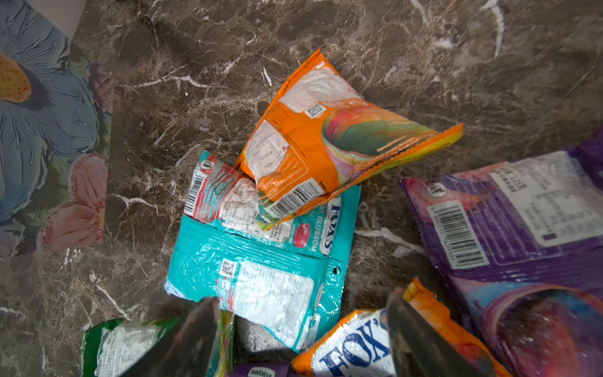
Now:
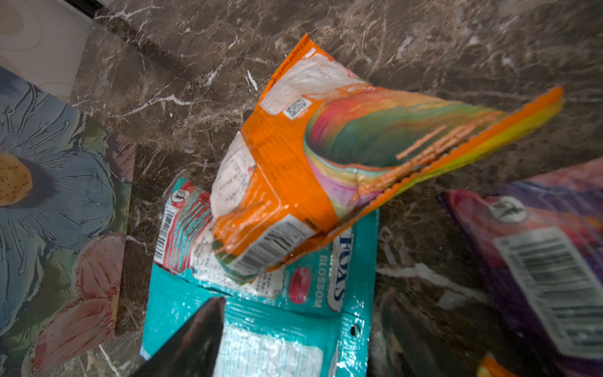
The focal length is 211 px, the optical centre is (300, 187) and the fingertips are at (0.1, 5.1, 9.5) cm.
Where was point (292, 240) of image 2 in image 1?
[308, 196]
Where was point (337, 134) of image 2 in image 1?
[343, 133]
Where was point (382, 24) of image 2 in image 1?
[376, 53]
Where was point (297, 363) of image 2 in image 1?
[296, 288]
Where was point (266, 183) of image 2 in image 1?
[297, 157]
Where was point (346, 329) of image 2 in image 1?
[330, 269]
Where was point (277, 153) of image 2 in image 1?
[304, 139]
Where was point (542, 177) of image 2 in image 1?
[458, 173]
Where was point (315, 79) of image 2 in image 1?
[325, 90]
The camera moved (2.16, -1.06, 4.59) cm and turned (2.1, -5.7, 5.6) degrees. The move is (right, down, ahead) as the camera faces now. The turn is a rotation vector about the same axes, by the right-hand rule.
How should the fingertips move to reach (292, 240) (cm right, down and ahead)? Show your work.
Match in image 1: (308, 196)
Lens distortion: small
Corrected for the turn = (308, 196) rotated by (-2.1, 5.7, -5.6) degrees = (330, 202)
Disparity in x = 330 - 292 = 38 px
Pixels from centre = 330 - 300 = 30 px
Depth = (focal length × move right - pixels from centre × move ahead) / disparity = (211 × 2.16 - 30 × 4.59) / 38 = (455.76 - 137.7) / 38 = 318.06 / 38 = 8.4 cm
Right of the camera = (x - centre x) × depth / focal length = (292 - 300) × 8.4 / 211 = -0.3 cm
Down from the camera = (y - centre y) × depth / focal length = (240 - 187) × 8.4 / 211 = 2.1 cm
Offset = (right, down, depth) - fingertips = (-0.3, 2.1, 8.4) - (0.1, 5.1, 9.5) = (-0.4, -3.0, -1.1) cm
Would closing now pinch that exact spot? no
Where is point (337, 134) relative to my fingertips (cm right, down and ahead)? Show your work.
Match in image 1: (343, 133)
Lens distortion: small, but non-square pixels can throw off triangulation
Depth by eye ≈ 7.7 cm
Right of the camera = (x - centre x) × depth / focal length = (337 - 300) × 7.7 / 211 = 1.4 cm
Down from the camera = (y - centre y) × depth / focal length = (134 - 187) × 7.7 / 211 = -1.9 cm
Offset = (right, down, depth) - fingertips = (1.4, -1.9, 7.7) - (0.1, 5.1, 9.5) = (1.3, -7.0, -1.8) cm
Would closing now pinch that exact spot? no
